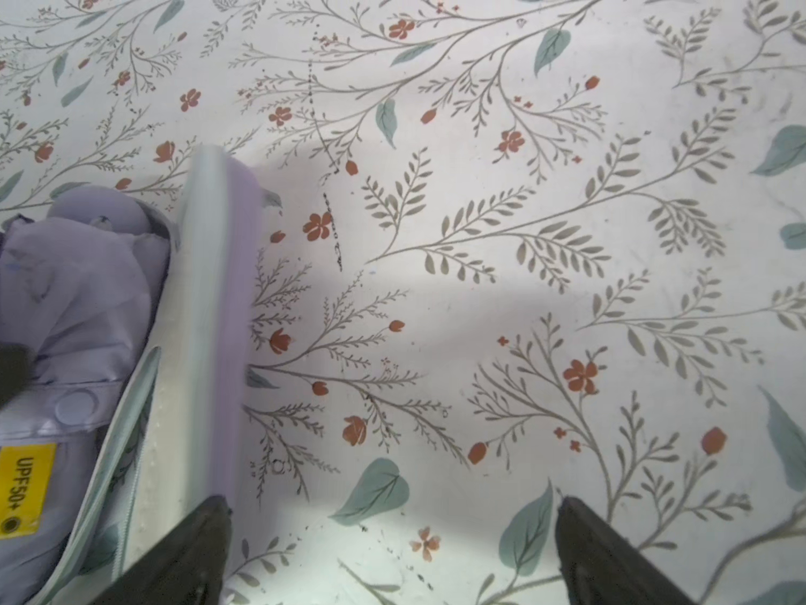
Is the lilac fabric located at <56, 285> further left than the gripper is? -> Yes.
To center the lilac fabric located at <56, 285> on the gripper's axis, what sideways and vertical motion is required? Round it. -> 14 centimeters left / 3 centimeters up.
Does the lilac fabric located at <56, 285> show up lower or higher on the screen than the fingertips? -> Higher.
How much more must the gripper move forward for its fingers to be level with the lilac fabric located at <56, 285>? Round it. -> Approximately 8 centimeters.
